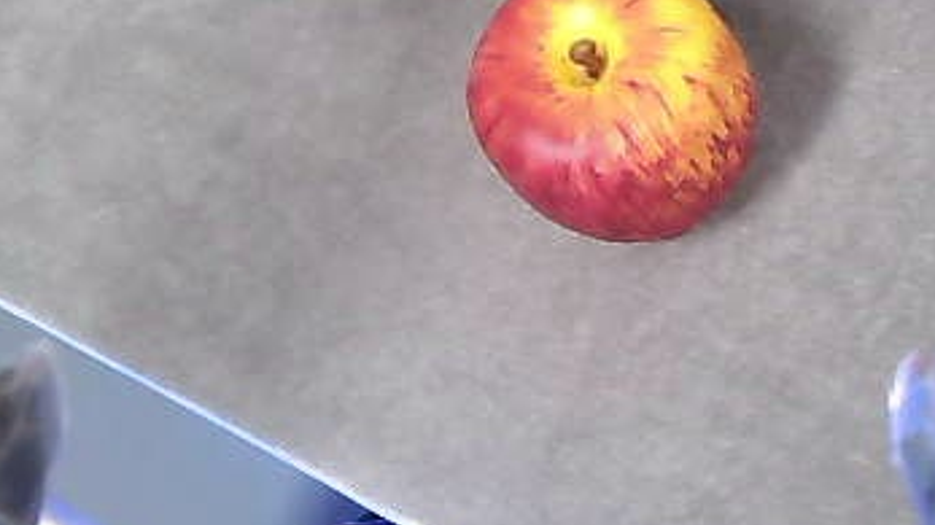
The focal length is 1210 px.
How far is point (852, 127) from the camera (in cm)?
33.5
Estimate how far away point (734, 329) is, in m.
0.331
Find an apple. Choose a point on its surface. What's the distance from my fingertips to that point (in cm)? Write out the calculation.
Where the fingertips would meet: at (486, 389), depth: about 13.4 cm
Apple: at (613, 92), depth: about 29.3 cm
Forward = object depth - fingertip depth = 29.3 - 13.4 = 15.9 cm
Right of the fingertips: about 3.0 cm
Down from the fingertips: about -4.1 cm
Total distance = sqrt(forward^2 + right^2 + down^2) = sqrt(15.9^2 + 3.0^2 + (-4.1)^2) = 16.7 cm
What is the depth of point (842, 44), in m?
0.343
